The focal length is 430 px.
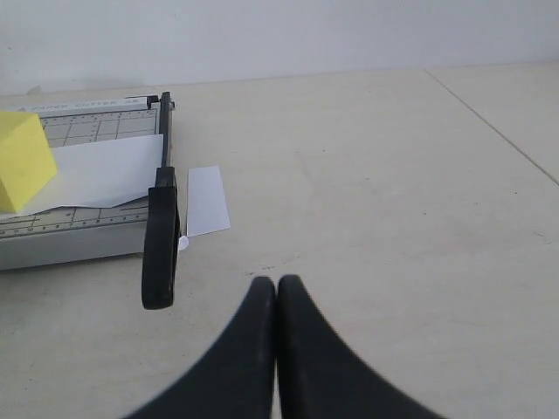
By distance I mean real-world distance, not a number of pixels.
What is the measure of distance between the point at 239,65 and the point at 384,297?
0.44m

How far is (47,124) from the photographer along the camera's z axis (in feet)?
1.56

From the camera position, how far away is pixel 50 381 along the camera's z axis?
28.1cm

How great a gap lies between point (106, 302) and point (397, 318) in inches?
8.61

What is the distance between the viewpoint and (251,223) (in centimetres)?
40.0

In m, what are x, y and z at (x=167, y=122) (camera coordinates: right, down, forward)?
(-0.119, -0.070, 0.478)

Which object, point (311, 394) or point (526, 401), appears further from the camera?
point (526, 401)

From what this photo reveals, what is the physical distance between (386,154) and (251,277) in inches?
9.15

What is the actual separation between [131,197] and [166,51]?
0.33 metres

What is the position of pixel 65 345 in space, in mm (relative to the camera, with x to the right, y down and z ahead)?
(-145, 111, 302)

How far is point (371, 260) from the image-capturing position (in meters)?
0.36

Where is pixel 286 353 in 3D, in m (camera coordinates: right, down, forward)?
(0.002, 0.034, 0.088)

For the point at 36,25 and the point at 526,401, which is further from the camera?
the point at 36,25

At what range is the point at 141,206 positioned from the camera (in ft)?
1.19

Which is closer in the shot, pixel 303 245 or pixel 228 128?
pixel 303 245

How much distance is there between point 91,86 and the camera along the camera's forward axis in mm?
638

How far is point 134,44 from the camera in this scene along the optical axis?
61.2cm

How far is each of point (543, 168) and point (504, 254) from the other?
161mm

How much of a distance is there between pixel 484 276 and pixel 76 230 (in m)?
0.33

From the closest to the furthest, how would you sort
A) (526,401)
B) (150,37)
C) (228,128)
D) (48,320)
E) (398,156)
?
1. (526,401)
2. (48,320)
3. (398,156)
4. (228,128)
5. (150,37)

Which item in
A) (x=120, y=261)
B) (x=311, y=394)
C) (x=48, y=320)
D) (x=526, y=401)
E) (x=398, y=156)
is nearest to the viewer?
(x=311, y=394)

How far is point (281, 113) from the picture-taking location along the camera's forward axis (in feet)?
1.90

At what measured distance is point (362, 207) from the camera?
41.9 cm
